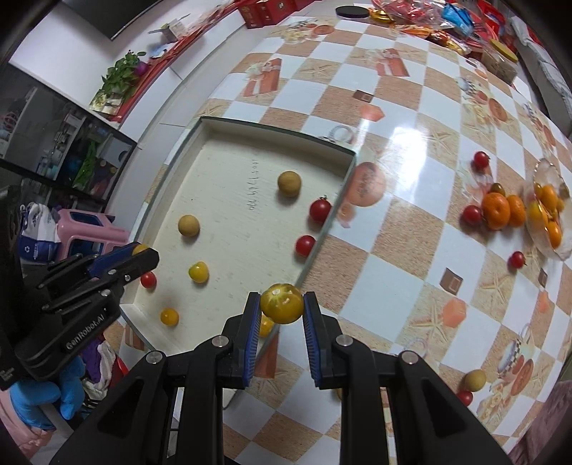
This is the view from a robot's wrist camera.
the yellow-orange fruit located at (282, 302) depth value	10.3 cm
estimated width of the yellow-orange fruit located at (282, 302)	2.2 cm
